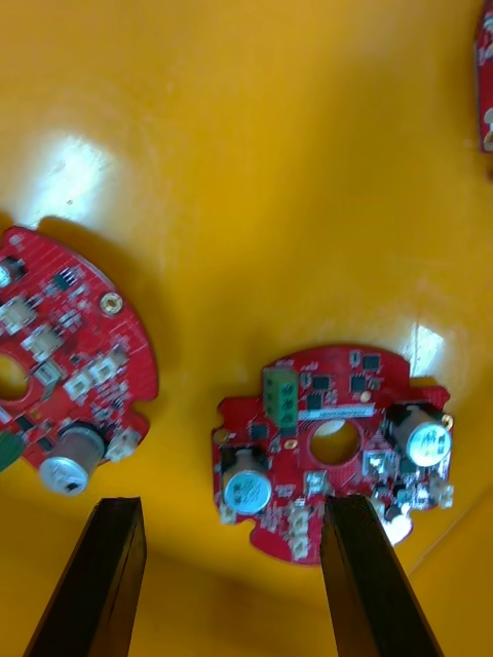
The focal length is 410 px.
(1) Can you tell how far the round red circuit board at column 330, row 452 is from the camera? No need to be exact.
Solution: Around 0.16 meters.
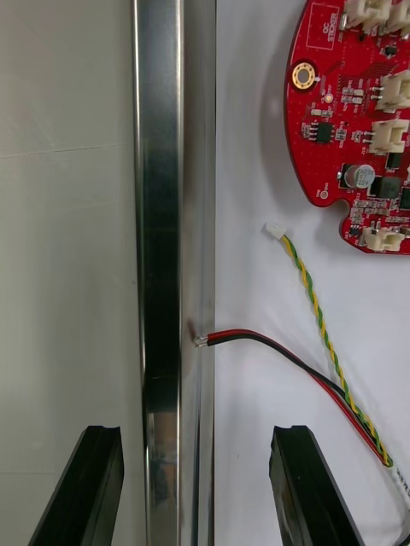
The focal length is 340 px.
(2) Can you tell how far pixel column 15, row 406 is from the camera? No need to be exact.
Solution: Around 0.13 meters.
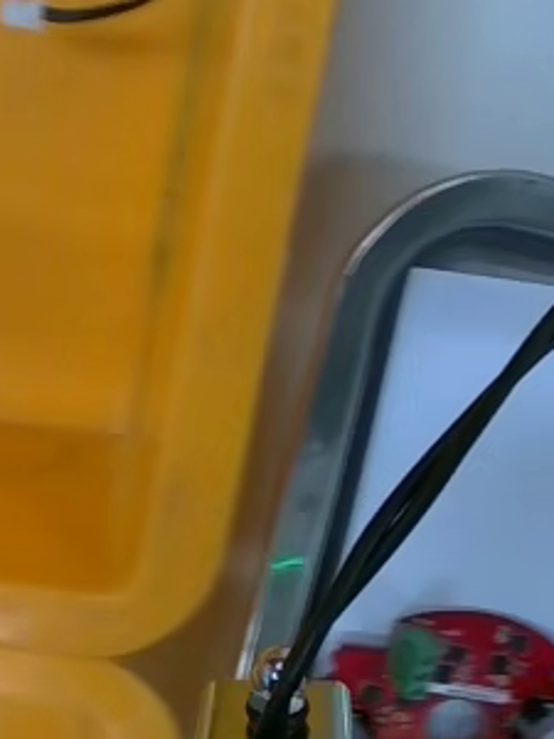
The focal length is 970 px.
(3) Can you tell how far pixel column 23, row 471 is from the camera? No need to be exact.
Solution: Around 0.24 meters.
